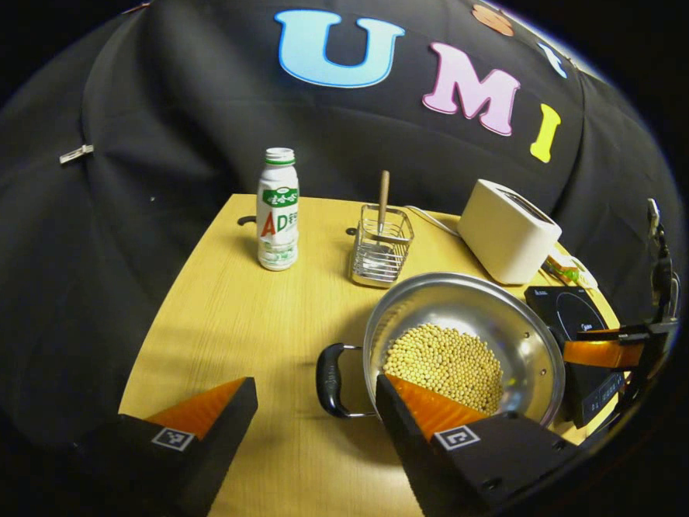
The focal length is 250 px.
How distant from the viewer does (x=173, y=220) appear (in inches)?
21.99

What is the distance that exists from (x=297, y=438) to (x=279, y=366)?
9.5 cm

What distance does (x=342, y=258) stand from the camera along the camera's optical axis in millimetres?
426

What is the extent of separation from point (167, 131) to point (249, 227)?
1.197 feet

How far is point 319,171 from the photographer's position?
2.022 ft

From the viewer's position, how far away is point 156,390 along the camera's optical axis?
0.171 metres

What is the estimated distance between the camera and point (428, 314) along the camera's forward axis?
0.314 metres

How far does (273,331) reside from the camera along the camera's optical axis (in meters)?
0.279

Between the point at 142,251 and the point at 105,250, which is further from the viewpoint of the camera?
the point at 142,251

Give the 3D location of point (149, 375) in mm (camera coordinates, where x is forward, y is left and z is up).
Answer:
(181, 212, -147)

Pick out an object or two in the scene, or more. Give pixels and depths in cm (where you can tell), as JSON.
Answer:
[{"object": "wooden-handled utensil", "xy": [383, 200], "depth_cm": 39.6}, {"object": "pale wood-grain table", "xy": [223, 324], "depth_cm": 27.1}, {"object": "white plastic bottle", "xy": [278, 210], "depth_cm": 31.2}, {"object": "boxy cream toaster", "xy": [506, 230], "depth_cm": 41.6}, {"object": "flat glossy black induction cooktop", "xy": [568, 313]}, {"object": "pot", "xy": [517, 333], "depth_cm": 27.0}]

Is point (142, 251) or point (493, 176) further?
point (493, 176)

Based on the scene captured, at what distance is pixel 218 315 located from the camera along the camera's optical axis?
278 millimetres

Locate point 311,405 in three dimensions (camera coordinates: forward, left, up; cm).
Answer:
(21.0, 2.9, -16.9)

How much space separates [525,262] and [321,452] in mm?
478

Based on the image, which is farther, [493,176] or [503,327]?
[493,176]

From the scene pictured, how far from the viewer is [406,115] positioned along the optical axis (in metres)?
0.544

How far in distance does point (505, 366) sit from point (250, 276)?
15.83 inches
